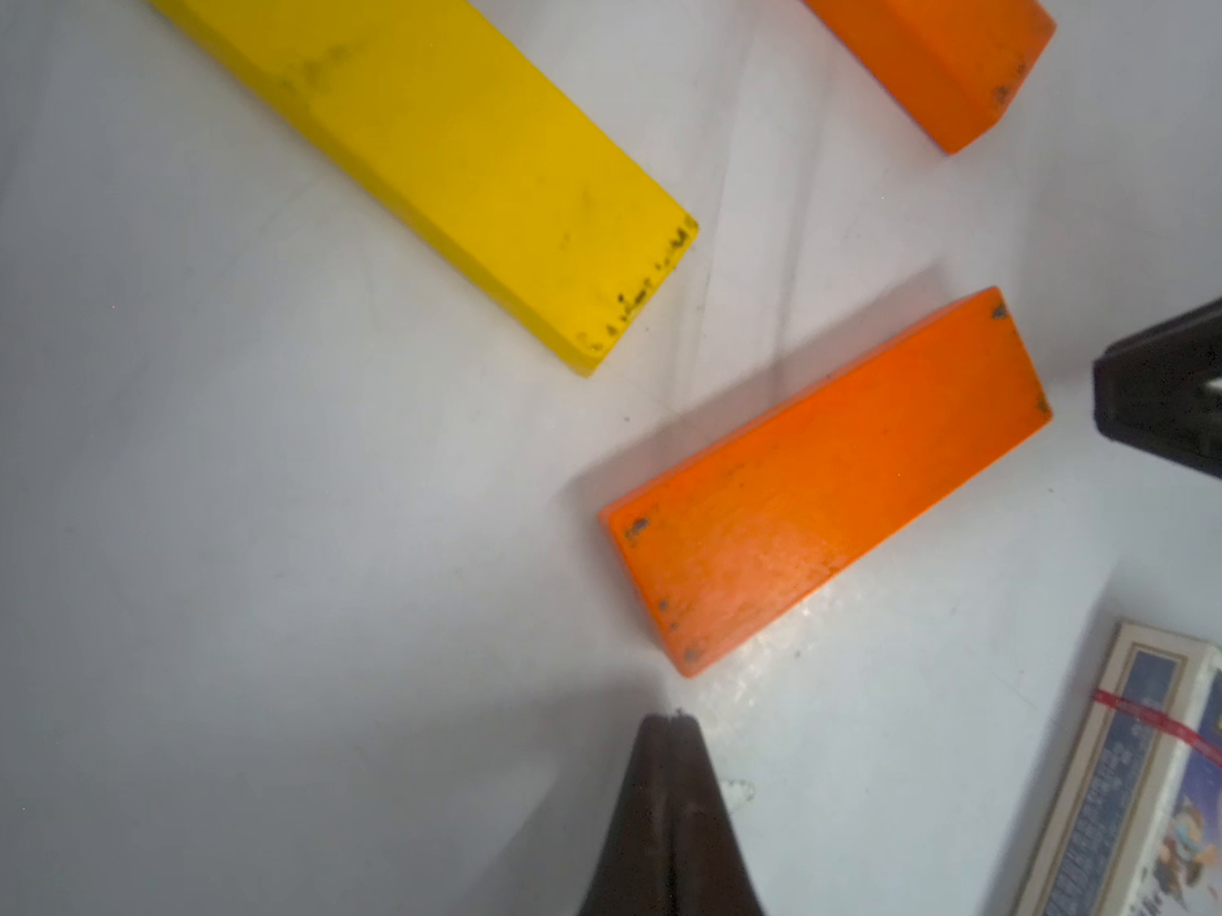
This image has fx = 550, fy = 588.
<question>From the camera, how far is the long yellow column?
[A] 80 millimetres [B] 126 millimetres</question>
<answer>[A] 80 millimetres</answer>
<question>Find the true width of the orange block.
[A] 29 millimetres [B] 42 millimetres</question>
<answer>[A] 29 millimetres</answer>
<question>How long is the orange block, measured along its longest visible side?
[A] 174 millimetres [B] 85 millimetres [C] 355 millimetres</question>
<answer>[B] 85 millimetres</answer>
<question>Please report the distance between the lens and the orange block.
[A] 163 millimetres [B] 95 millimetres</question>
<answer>[B] 95 millimetres</answer>
